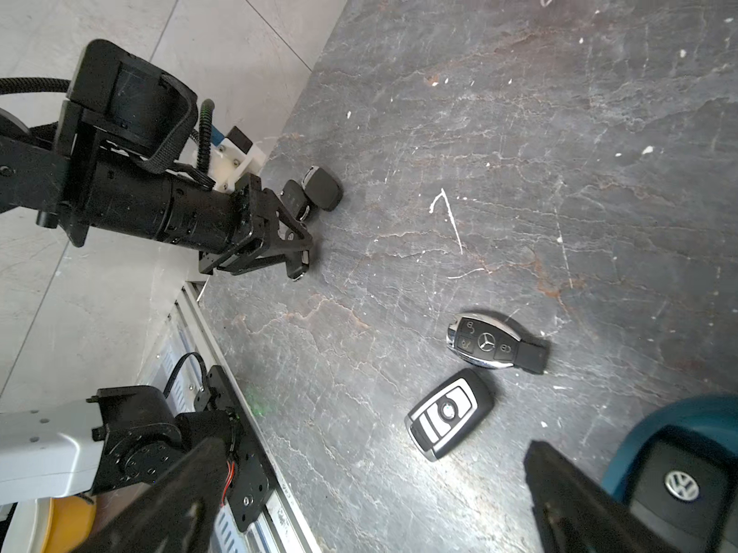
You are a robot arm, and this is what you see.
(1) What's the remaining forward stroke to the BMW key at (x=449, y=414)?
Solution: about 10.6 centimetres
(2) Estimate the left/right move needed to align the gripper with the BMW key at (x=449, y=414).
Solution: right 5.2 centimetres
